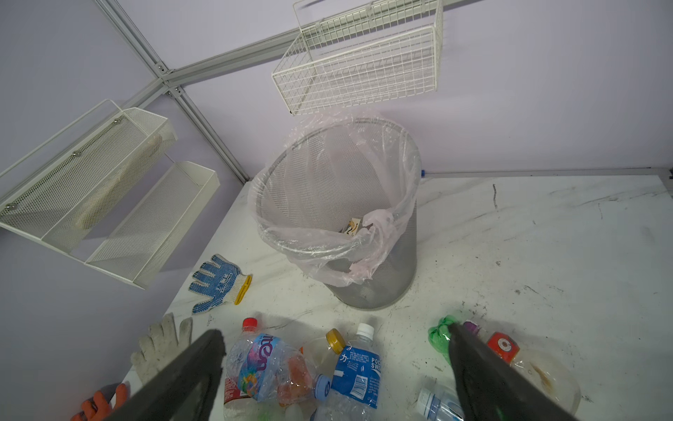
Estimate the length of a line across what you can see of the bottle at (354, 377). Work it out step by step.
Physical size ≈ 7.7 cm
Edges: (334, 369), (378, 388)
Size in pixels = √((378 - 334)² + (388 - 369)²) = 48 px
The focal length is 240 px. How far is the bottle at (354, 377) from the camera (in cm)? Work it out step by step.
Distance = focal length × physical size / size in pixels = 240 × 7.7 / 48 = 38.5 cm
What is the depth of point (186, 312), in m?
0.655
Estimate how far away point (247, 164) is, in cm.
92.1
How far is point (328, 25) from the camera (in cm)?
46.4
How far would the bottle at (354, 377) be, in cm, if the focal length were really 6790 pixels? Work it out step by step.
Distance = focal length × physical size / size in pixels = 6790 × 7.7 / 48 = 1089.2 cm
